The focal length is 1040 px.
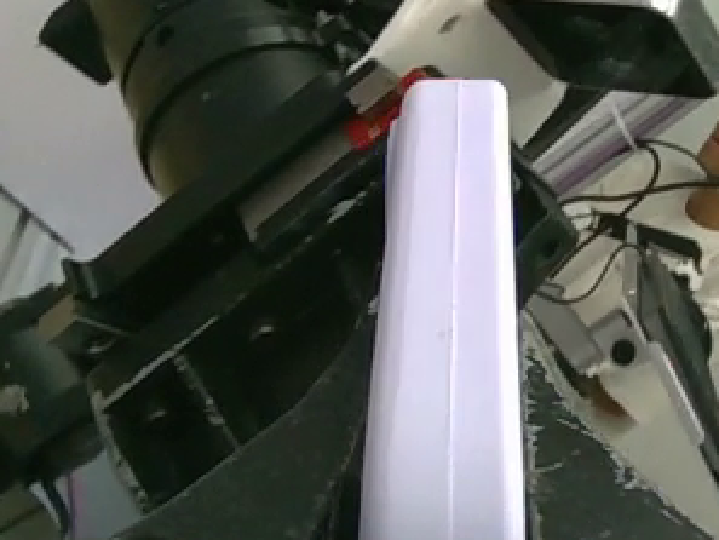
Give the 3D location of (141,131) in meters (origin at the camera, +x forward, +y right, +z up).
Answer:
(0.255, -0.051, 0.033)

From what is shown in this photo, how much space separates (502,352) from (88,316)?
0.504 feet

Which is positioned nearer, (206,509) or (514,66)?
(206,509)

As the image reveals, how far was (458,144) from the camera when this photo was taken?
0.10 m

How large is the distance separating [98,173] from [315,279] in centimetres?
67.2

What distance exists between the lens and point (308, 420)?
0.347 ft

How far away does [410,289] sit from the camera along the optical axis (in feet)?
0.30

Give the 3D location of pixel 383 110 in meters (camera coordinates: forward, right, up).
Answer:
(0.206, 0.005, 0.032)

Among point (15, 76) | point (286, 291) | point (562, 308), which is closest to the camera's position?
point (286, 291)

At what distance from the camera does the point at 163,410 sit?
0.23 m

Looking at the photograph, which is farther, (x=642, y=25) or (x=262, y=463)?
(x=642, y=25)

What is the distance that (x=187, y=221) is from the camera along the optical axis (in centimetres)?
21.8

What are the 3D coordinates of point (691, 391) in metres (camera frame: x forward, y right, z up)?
(0.766, 0.249, -0.091)

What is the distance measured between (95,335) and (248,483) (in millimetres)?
144

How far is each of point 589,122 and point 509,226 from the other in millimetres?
761

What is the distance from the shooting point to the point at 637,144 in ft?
2.66

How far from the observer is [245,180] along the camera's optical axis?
215mm

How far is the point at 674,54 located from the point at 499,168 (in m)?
0.12

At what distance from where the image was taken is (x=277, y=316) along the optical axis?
220 mm

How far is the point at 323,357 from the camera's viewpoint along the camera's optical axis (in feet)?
0.74

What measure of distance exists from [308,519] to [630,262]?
0.87 metres

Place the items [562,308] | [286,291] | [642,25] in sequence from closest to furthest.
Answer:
[642,25], [286,291], [562,308]
